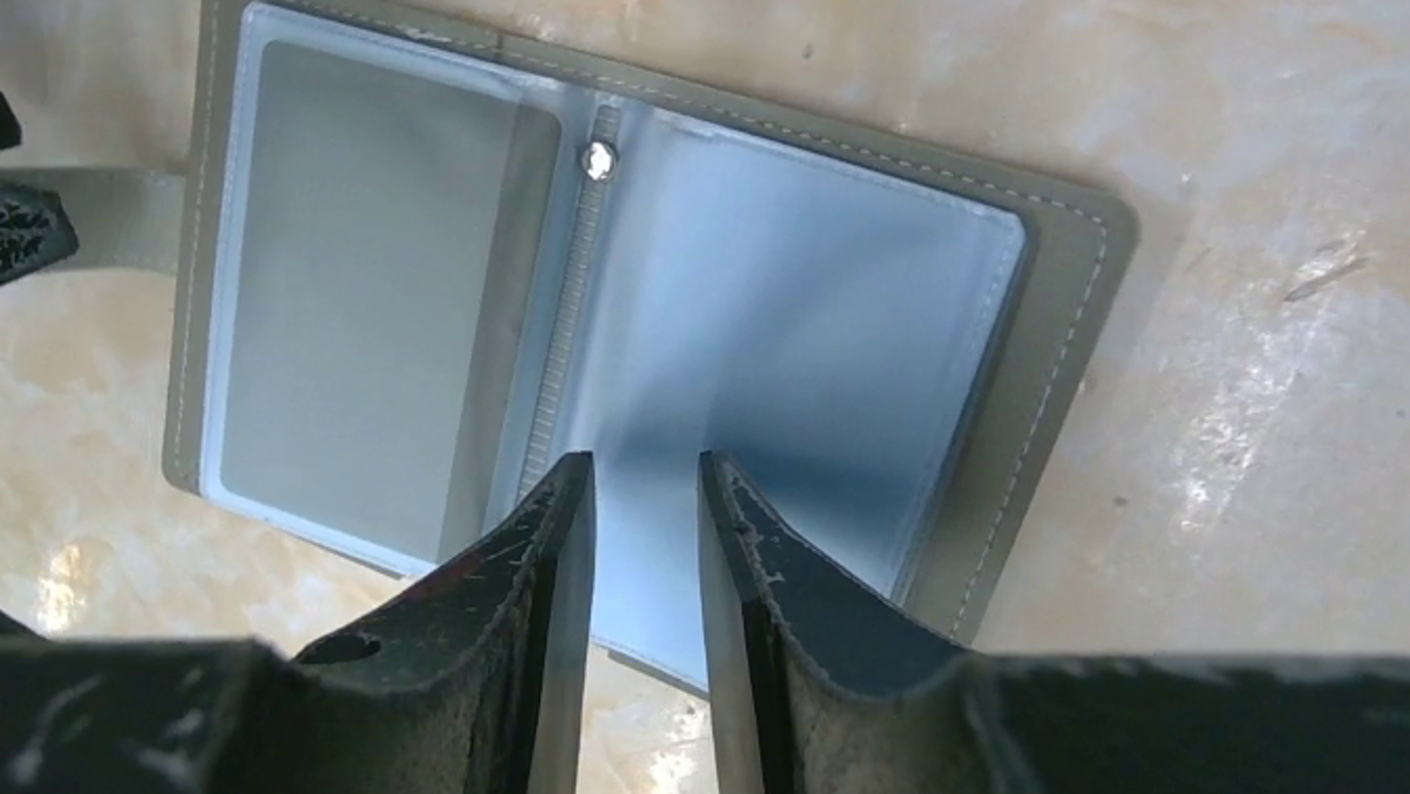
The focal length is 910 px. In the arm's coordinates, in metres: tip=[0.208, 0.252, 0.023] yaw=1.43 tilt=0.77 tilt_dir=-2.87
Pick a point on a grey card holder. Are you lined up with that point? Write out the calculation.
Grey card holder: at (543, 254)
Spot straight below the gripper: (664, 457)
Offset right in the picture ~ -0.021 m
Offset up in the picture ~ 0.034 m
Picture right, in the arm's axes = (cos(yaw), sin(yaw)) = (cos(1.43), sin(1.43)) = (0.140, 0.990)
Picture up, in the arm's axes = (-sin(yaw), cos(yaw)) = (-0.990, 0.140)
Move = offset right * picture right + offset up * picture up = -0.021 * (0.140, 0.990) + 0.034 * (-0.990, 0.140) = (-0.037, -0.016) m
Goal = tip + move = (0.208, 0.252) + (-0.037, -0.016) = (0.171, 0.236) m
Length of the move = sqrt((-0.037)**2 + (-0.016)**2) = 0.040 m
Lined up (within 0.02 m)? 0.040 >= 0.02, so no
